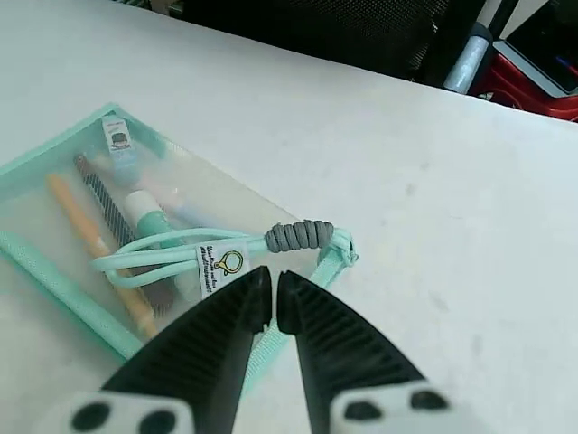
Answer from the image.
The picture puts the spot at pixel (275, 140) at a depth of thirty-six centimetres.
Measured point to point, the spot at pixel (546, 419) and the spot at pixel (229, 352) are twenty-three centimetres apart.
Of the spot at pixel (50, 362) and the spot at pixel (229, 352), the one farther from the camera is the spot at pixel (50, 362).
